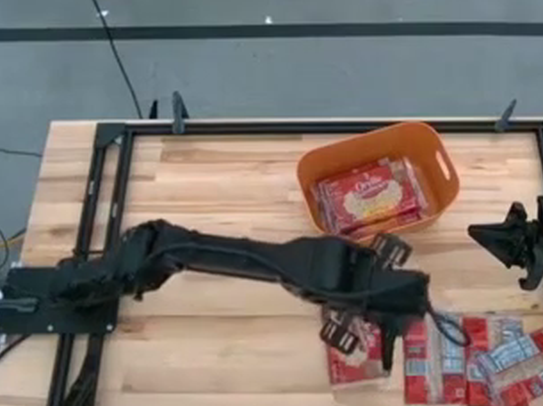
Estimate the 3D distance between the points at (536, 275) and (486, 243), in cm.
9.6
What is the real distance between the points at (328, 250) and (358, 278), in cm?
5.7
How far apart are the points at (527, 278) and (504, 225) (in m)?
0.110
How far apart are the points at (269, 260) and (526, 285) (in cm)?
37.4
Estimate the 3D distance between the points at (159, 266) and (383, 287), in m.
0.266
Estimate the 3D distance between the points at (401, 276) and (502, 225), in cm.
27.9
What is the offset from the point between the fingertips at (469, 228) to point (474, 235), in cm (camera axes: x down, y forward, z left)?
1.1, -0.8, -0.6
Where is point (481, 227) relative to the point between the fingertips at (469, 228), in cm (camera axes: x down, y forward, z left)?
-0.3, 0.3, -2.0
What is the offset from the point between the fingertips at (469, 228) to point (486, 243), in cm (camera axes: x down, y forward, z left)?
2.1, -1.1, -2.4
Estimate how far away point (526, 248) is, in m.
0.834
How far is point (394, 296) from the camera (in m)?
0.673
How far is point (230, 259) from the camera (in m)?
0.659
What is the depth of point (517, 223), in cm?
87.5
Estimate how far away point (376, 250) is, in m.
0.807
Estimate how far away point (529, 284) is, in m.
0.793
